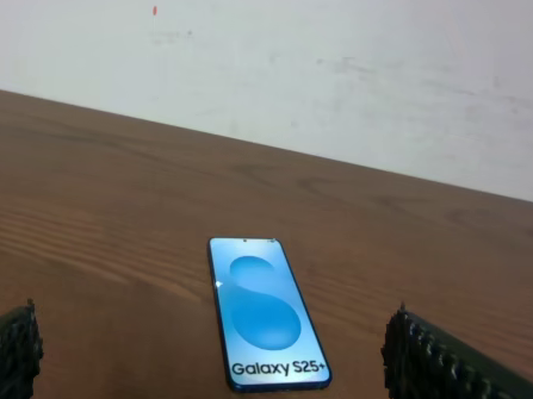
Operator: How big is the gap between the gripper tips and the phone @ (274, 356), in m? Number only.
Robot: 0.202
